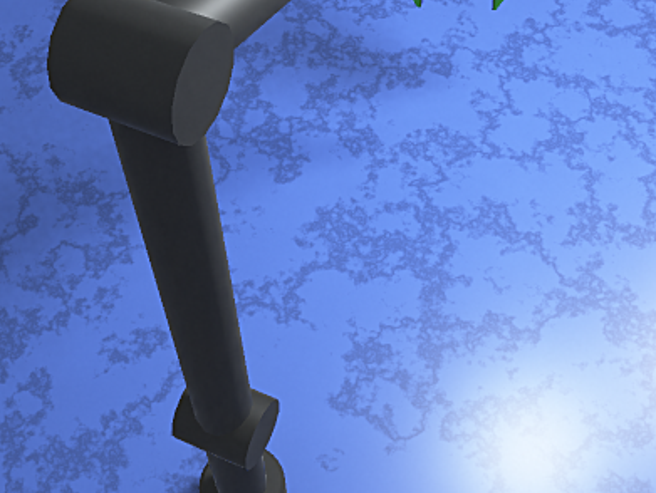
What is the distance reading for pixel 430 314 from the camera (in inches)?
42.75

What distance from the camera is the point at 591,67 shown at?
1260 mm

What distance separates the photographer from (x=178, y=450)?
3.316ft

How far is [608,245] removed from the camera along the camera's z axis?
1.127 m

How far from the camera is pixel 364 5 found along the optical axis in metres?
1.321

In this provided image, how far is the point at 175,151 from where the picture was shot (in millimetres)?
519

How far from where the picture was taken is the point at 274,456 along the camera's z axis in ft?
3.190

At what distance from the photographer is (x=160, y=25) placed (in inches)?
18.41

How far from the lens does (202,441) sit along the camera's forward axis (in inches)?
32.10
